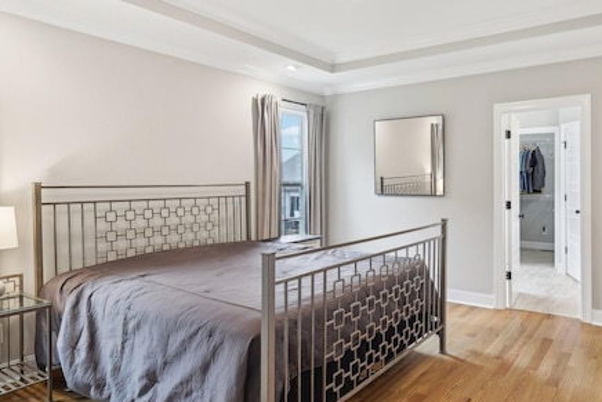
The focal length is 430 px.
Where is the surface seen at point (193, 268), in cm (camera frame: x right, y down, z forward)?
(-71, 46, 306)

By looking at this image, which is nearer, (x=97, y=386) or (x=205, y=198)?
(x=97, y=386)

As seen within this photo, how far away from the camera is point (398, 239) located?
16.8ft

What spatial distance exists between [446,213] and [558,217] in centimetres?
231

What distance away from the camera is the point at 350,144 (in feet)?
17.4

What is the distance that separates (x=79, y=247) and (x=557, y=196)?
18.9ft

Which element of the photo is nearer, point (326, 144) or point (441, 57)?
point (441, 57)

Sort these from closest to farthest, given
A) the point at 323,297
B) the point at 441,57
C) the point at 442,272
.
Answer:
the point at 323,297 → the point at 442,272 → the point at 441,57

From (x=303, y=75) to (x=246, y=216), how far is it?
168cm

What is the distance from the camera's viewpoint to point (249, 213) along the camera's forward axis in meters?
4.51

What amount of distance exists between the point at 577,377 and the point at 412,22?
3.00m

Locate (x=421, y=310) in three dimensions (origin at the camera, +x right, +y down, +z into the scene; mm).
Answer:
(888, 794, 3066)

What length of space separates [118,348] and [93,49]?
226 cm

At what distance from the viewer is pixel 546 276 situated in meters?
5.48

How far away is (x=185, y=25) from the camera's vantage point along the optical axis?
11.1 ft

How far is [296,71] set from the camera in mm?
4614

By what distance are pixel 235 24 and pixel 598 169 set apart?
134 inches

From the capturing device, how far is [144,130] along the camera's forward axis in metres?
3.77

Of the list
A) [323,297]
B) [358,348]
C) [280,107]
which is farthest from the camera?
[280,107]

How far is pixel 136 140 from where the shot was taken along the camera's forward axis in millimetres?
3714

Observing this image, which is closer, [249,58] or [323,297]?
[323,297]

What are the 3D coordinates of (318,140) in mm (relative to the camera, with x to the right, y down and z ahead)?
(233, -764, 5343)

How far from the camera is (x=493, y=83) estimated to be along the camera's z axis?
161 inches
